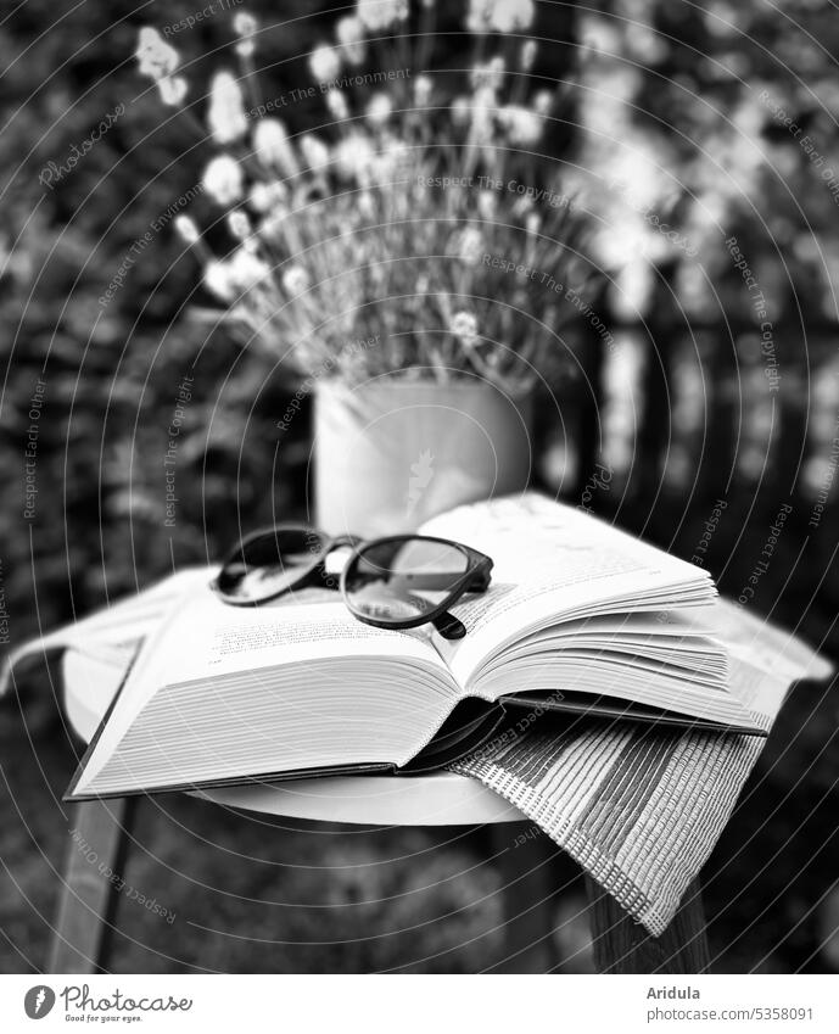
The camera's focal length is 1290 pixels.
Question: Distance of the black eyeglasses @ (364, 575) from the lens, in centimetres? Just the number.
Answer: 67.2

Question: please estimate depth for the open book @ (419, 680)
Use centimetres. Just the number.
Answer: 52.8

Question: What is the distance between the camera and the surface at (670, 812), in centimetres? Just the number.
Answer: 52.1

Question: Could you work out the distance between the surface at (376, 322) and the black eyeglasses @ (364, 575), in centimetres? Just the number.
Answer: 15.9

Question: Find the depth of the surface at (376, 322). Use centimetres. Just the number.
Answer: 74.3

